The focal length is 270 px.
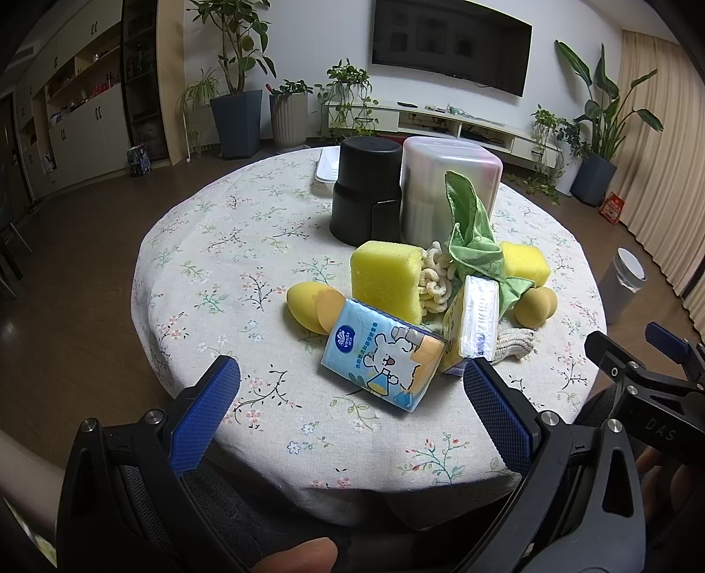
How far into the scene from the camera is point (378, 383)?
0.170m

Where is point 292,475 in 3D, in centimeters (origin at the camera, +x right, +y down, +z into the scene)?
(-3.7, 12.3, 13.9)

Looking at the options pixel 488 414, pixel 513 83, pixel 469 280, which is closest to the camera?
pixel 488 414

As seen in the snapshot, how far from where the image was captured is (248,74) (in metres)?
1.561

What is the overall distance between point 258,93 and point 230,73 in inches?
12.28

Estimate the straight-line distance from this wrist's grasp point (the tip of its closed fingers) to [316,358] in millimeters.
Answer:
84

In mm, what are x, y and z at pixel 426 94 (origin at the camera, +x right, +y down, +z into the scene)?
(622, -1528, 1771)

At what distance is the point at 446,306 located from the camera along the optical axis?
0.228 metres

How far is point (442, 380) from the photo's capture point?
0.193 meters

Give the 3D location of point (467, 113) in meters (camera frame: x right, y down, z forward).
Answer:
(0.997, -1.437, 1.831)

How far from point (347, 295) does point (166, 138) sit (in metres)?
2.474

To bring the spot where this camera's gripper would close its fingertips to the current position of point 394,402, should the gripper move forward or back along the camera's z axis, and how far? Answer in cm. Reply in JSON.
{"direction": "forward", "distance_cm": 3.6}

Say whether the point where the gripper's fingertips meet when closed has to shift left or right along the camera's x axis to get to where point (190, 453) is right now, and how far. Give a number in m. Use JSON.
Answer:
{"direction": "left", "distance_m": 0.049}

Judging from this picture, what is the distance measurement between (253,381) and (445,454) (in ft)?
0.485

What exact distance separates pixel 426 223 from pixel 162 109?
8.116ft

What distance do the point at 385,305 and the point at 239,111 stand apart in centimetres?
200.8

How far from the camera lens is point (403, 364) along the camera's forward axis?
0.164m

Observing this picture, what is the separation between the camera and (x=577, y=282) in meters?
0.291

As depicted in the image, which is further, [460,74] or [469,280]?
[460,74]

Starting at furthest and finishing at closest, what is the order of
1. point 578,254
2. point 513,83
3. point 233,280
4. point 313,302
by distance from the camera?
point 513,83 → point 578,254 → point 233,280 → point 313,302

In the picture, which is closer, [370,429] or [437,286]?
[370,429]

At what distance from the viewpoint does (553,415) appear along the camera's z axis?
2.38 inches

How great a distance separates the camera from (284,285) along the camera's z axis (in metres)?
0.263

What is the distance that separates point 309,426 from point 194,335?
130mm

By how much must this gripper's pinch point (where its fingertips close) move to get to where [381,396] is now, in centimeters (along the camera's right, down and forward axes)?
(2.1, 4.1, 4.0)

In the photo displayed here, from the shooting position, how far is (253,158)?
73.00 inches
